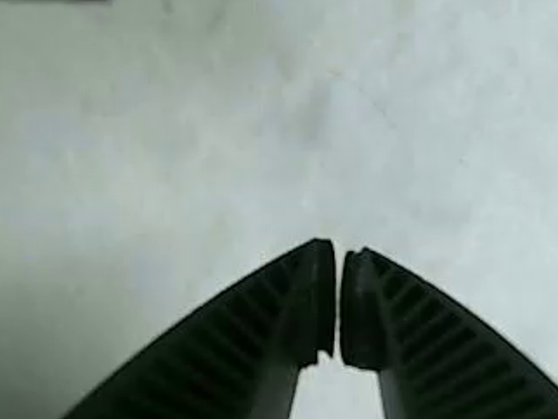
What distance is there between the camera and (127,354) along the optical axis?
0.192 meters

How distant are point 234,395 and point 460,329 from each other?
3.3cm

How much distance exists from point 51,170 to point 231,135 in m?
0.041

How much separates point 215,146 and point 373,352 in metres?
0.076

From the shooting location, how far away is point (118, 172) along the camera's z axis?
184mm

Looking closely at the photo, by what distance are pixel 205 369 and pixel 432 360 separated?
0.098 ft

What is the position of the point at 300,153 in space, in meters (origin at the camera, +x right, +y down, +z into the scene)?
(0.005, -0.013, 0.180)

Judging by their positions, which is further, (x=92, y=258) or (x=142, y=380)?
(x=92, y=258)

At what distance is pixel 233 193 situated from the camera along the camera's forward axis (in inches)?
7.19

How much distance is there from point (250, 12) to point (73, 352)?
89 mm

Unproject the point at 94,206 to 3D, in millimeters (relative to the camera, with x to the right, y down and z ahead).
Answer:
(-42, -1, 186)

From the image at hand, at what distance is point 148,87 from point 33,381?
7.4 cm

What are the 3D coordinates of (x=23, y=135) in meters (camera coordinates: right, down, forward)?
(-0.056, -0.017, 0.184)

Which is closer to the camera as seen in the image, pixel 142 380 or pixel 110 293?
pixel 142 380

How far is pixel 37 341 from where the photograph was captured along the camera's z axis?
7.60 inches

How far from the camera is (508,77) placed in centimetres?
17.2

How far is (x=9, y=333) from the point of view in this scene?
19.3cm

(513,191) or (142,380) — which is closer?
(142,380)

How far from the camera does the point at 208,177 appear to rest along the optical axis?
0.599 feet

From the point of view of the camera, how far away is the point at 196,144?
0.181 metres

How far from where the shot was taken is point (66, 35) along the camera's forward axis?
17.9 cm
